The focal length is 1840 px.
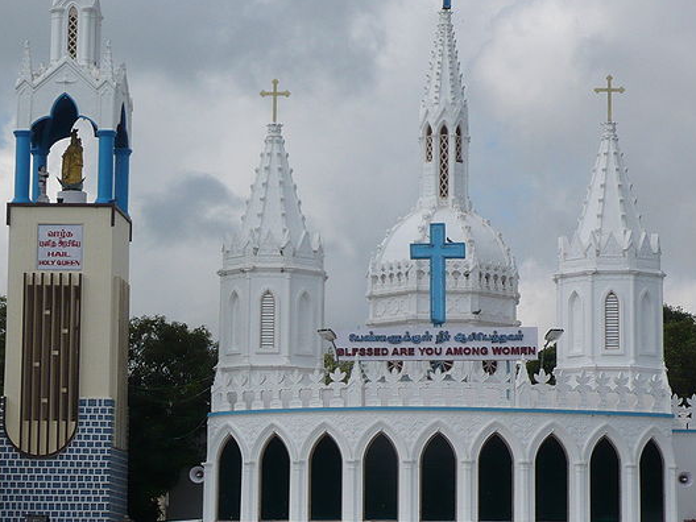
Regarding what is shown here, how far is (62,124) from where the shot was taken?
64.3 meters

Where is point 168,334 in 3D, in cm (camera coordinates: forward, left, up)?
(7033, 687, -279)

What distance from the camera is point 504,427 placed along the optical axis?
191 ft

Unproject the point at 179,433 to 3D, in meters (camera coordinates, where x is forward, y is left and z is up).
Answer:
(67.20, 6.13, -6.27)

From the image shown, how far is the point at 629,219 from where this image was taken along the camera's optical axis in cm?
6422

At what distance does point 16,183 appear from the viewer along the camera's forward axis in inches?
2405

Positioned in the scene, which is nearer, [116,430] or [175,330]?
[116,430]

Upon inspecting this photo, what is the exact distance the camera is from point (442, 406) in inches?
2286

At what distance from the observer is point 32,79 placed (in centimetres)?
6192

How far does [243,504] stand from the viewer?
5916cm

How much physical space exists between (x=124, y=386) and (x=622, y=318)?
17057 millimetres

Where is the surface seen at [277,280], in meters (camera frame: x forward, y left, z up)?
(63.60, 2.43, -0.66)

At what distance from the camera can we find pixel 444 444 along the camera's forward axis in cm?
5804

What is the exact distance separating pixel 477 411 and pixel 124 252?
13415 millimetres

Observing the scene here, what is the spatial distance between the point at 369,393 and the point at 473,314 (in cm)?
1133

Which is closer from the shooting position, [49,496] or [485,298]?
[49,496]

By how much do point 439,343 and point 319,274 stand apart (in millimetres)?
7128

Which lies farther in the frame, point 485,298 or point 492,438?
point 485,298

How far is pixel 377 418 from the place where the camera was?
191 feet

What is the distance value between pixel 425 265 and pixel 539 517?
14298 mm

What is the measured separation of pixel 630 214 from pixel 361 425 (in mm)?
13146
